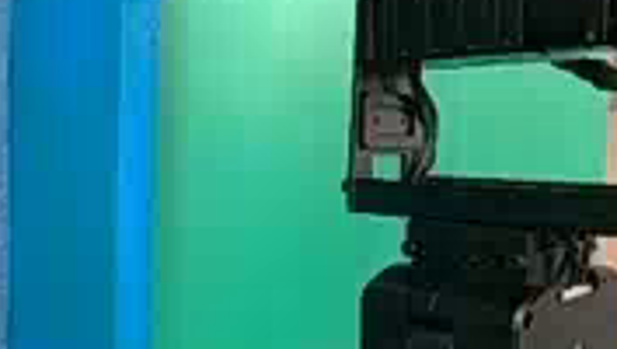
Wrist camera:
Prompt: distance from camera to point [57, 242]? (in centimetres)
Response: 34.2 cm

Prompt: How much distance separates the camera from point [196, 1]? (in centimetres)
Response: 45.3 cm

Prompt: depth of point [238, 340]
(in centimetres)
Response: 50.2 cm

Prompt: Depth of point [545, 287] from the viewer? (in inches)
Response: 8.4 in

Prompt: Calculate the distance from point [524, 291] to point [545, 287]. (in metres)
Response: 0.008 m

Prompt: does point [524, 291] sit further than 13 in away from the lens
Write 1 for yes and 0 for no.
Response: 0

